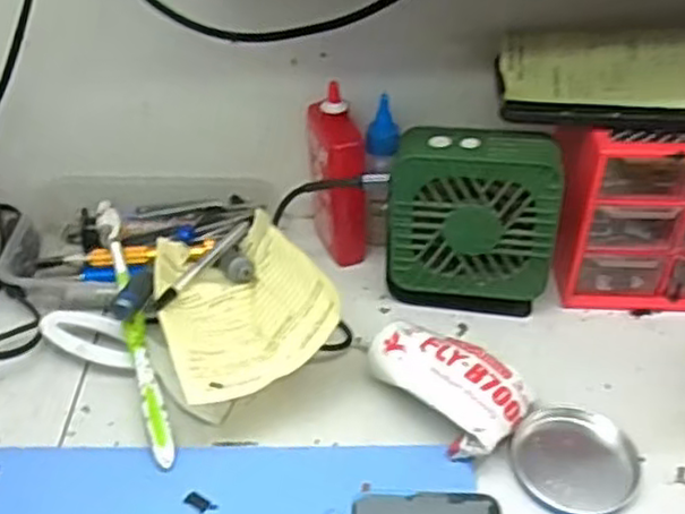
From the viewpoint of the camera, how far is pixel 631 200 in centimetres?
46.9

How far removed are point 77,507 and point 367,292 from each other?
0.23 meters

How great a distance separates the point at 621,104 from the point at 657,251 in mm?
96

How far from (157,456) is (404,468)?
12.9 cm

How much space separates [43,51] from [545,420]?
39.2 cm

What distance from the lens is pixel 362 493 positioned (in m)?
0.39

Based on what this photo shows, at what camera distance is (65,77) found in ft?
1.70

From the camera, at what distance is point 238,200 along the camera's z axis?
54.2 cm

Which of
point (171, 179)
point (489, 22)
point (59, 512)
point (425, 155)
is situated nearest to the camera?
point (59, 512)

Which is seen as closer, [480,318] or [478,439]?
[478,439]

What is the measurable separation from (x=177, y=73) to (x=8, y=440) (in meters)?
0.26

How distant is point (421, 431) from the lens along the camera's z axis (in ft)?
1.40

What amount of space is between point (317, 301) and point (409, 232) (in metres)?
0.09

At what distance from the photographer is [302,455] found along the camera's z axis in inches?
16.43

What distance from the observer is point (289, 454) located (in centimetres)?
41.8

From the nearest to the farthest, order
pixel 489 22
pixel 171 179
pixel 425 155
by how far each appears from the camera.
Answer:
pixel 425 155, pixel 489 22, pixel 171 179

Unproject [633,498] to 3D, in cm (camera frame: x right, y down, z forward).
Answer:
(14.8, 12.3, 39.6)

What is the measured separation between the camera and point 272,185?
0.54 metres

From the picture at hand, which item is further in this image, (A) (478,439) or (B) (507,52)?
(B) (507,52)

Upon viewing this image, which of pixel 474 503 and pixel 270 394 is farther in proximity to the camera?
pixel 270 394

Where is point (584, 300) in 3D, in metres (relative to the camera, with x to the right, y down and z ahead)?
(0.157, 0.028, 0.503)

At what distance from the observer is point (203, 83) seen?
0.52 m

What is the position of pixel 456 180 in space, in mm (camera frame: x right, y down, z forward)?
(66, -44, 445)
